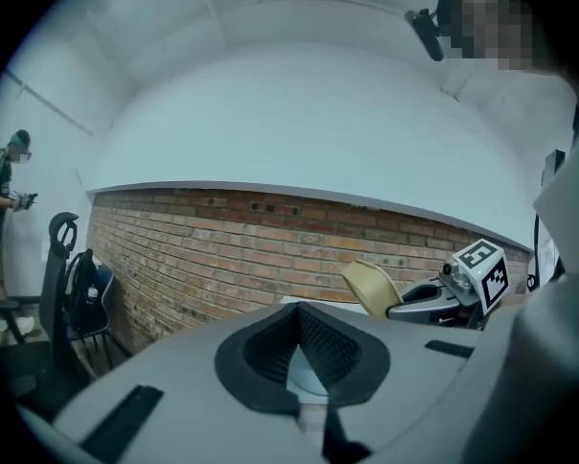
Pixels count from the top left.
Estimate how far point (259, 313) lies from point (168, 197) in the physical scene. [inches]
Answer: 41
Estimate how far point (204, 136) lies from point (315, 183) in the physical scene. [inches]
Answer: 25
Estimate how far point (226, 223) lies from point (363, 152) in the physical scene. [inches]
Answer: 28
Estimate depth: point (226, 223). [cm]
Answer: 69
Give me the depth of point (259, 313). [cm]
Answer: 9
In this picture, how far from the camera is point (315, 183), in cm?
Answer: 53
